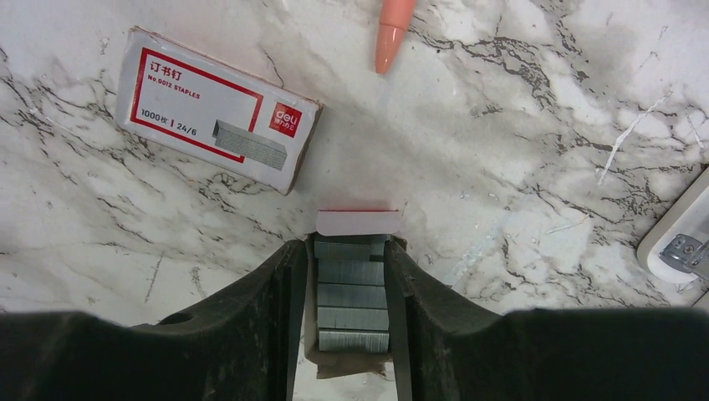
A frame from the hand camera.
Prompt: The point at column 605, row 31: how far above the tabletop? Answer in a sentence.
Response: The point at column 605, row 31 is 0.0 centimetres above the tabletop.

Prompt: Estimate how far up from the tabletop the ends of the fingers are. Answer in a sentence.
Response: The tool tip's height over the tabletop is 1.6 centimetres.

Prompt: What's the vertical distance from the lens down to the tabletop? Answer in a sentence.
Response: The camera is 14.9 centimetres above the tabletop.

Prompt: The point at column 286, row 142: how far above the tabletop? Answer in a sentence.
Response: Measured up from the tabletop, the point at column 286, row 142 is at 1.6 centimetres.

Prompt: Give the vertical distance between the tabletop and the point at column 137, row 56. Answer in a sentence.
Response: Relative to the tabletop, the height of the point at column 137, row 56 is 1.7 centimetres.

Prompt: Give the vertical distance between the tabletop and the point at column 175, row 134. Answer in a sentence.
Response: Measured up from the tabletop, the point at column 175, row 134 is at 1.6 centimetres.

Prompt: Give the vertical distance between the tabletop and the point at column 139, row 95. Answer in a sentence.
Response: Relative to the tabletop, the height of the point at column 139, row 95 is 1.6 centimetres.

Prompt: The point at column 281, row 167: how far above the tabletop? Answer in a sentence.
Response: Relative to the tabletop, the height of the point at column 281, row 167 is 1.6 centimetres.

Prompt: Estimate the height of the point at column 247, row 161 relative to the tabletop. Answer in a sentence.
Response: Relative to the tabletop, the height of the point at column 247, row 161 is 1.6 centimetres.

